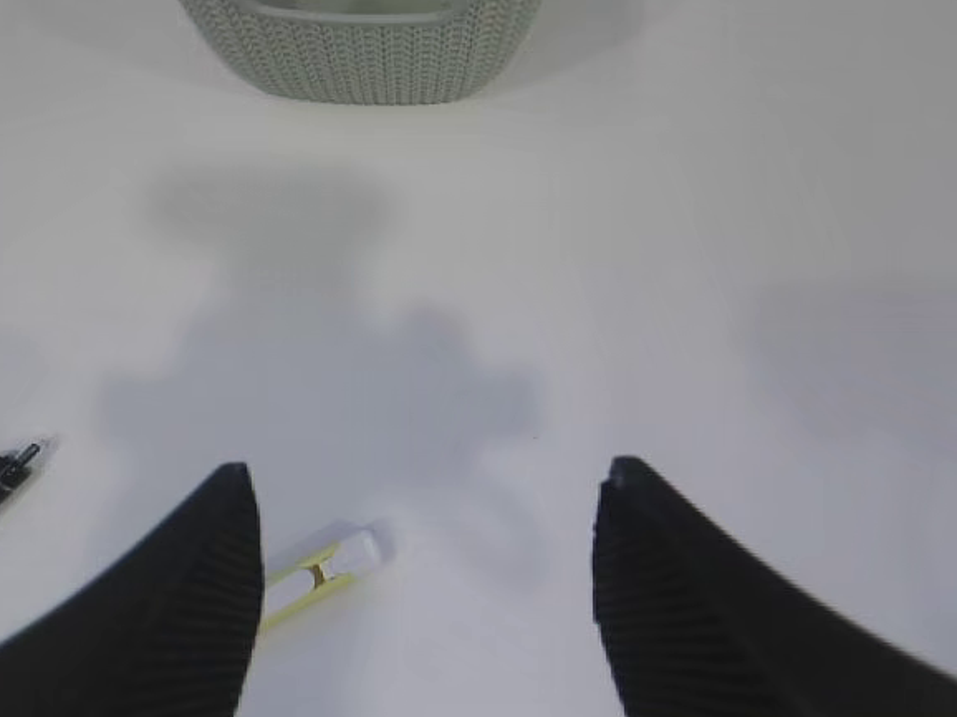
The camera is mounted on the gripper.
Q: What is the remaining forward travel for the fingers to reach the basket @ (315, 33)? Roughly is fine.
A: roughly 8in
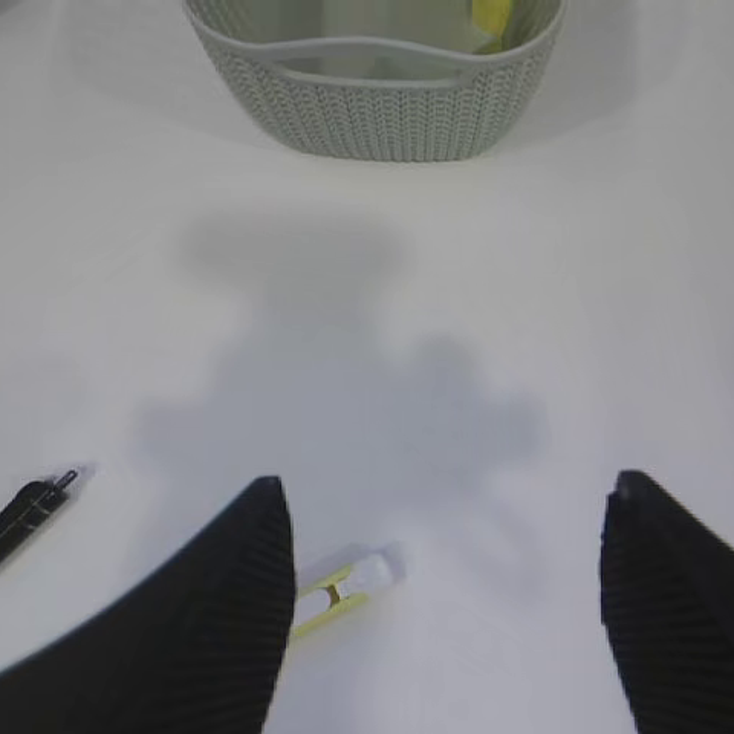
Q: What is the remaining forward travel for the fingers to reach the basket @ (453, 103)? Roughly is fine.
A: roughly 8in
